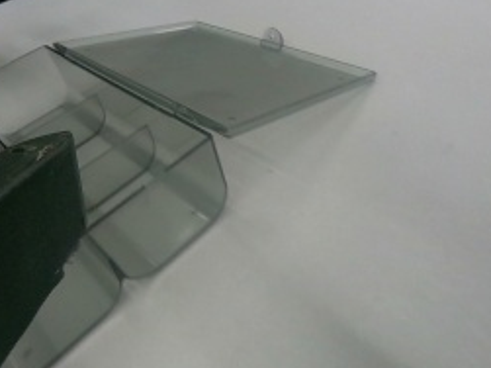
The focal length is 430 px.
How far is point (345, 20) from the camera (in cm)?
33.3
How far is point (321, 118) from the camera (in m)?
0.246
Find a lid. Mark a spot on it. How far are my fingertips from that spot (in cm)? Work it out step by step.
Where the fingertips would meet: at (295, 171), depth ≈ 11.2 cm
Lid: at (225, 79), depth ≈ 29.5 cm
Ahead = object depth - fingertip depth = 29.5 - 11.2 = 18.3 cm
Right of the fingertips ≈ -3.3 cm
Down from the fingertips ≈ -5.3 cm
Distance = sqrt(ahead^2 + right^2 + down^2) = sqrt(18.3^2 + (-3.3)^2 + (-5.3)^2) = 19.3 cm
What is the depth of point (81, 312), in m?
0.174
